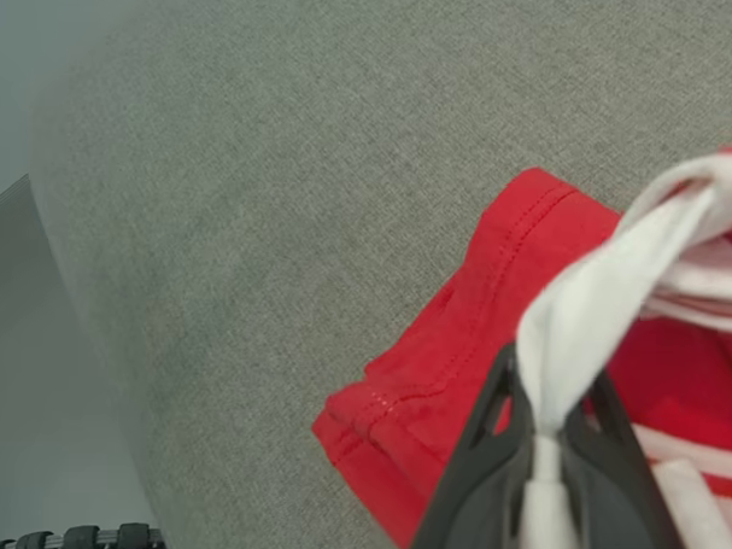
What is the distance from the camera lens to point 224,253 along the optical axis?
0.242 m

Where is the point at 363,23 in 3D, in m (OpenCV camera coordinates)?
(0.000, -0.103, 0.259)

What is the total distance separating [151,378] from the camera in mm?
242

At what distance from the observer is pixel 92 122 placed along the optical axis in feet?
1.049

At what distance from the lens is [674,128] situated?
0.584 feet

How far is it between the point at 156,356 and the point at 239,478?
64 millimetres

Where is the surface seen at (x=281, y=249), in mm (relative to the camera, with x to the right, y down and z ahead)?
(-29, -9, 229)

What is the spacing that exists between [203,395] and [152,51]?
0.590ft

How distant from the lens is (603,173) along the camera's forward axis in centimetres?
18.4

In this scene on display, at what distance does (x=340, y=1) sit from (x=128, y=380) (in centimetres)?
17.6

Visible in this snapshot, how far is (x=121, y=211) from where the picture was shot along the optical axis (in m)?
0.285

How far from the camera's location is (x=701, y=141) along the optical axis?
172mm

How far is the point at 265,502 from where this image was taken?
19.4 centimetres

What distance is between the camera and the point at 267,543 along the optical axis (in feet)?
0.620

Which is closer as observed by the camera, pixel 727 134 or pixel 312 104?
pixel 727 134

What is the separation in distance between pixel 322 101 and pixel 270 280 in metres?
0.076

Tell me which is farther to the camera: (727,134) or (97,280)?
(97,280)

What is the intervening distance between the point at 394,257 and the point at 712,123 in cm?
11.2

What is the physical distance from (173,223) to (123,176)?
0.045 meters

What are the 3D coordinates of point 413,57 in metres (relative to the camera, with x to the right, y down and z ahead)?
(0.019, -0.084, 0.239)

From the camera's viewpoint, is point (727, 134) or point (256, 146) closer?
point (727, 134)
